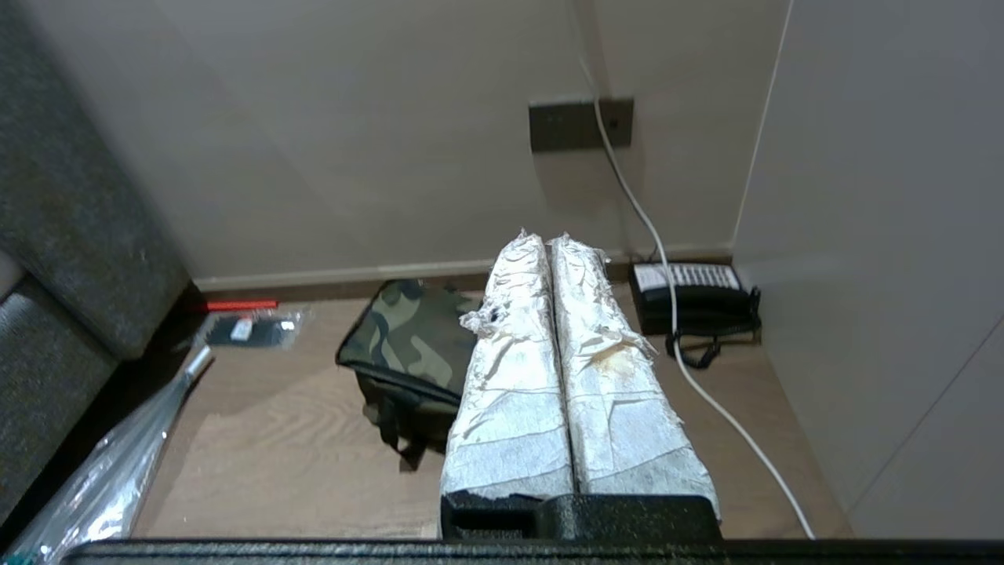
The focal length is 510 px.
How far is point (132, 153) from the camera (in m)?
0.90
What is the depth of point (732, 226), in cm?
100.8
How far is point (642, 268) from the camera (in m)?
1.03
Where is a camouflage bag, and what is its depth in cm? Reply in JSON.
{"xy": [405, 348], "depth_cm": 78.7}
